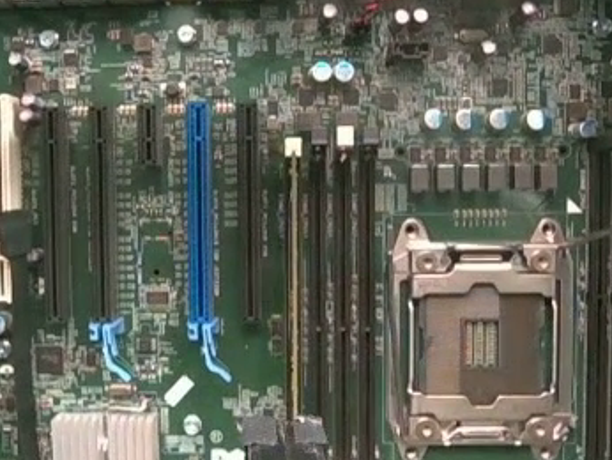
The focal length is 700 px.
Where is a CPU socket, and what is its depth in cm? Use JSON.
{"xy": [481, 312], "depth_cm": 28.9}
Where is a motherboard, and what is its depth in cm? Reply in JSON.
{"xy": [305, 207], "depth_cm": 29.3}
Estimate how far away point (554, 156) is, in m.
0.29
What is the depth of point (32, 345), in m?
0.30
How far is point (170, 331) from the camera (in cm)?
29.9
